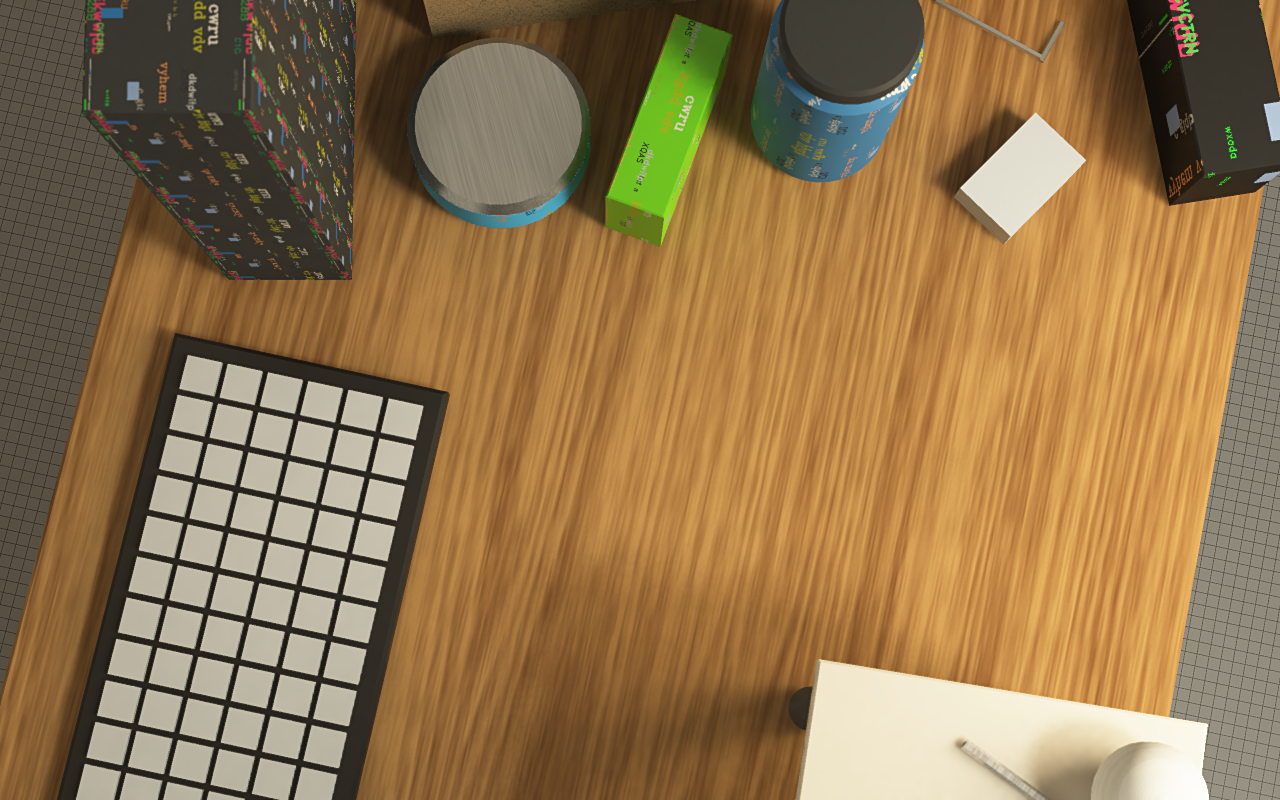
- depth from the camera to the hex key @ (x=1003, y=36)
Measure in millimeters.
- around 993 mm
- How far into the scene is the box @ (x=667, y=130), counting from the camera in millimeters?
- around 923 mm
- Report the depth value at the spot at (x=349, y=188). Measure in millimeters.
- around 963 mm
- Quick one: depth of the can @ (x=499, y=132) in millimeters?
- around 948 mm
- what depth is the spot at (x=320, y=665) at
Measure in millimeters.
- around 932 mm
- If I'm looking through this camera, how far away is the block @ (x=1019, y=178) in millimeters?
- around 967 mm
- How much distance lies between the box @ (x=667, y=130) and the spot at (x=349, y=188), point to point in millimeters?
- around 155 mm
